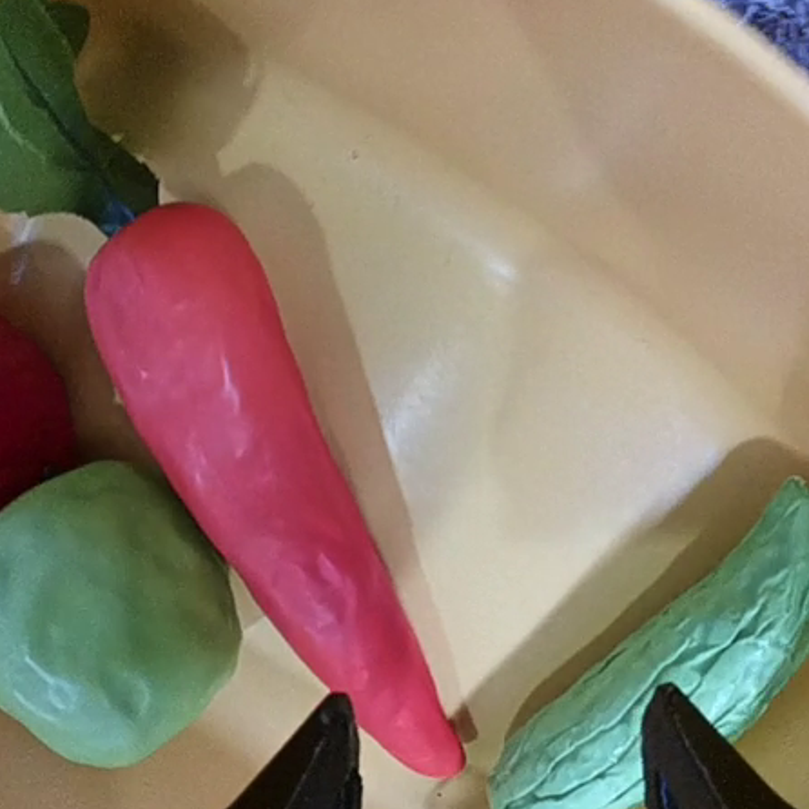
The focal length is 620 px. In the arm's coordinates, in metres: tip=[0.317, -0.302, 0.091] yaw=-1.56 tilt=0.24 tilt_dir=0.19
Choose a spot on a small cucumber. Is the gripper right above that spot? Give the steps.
Small cucumber: at (740, 632)
Where the gripper would land: (513, 543)
Gap right in the image ≈ 0.052 m
Gap up in the image ≈ -0.008 m
Image right, in the arm's axes = (cos(yaw), sin(yaw)) = (cos(-1.56), sin(-1.56)) = (0.011, -1.000)
Image up, in the arm's axes = (-sin(yaw), cos(yaw)) = (1.000, 0.011)
Move = gap right × image right + gap up × image up = 0.052 × (0.011, -1.000) + (-0.008) × (1.000, 0.011) = (-0.007, -0.052) m
Goal = tip + move = (0.317, -0.302) + (-0.007, -0.052) = (0.310, -0.354) m
Distance to move = √((-0.007)² + (-0.052)²) = 0.052 m
Lined up (within 0.02 m)? 0.052 ≥ 0.02, so no
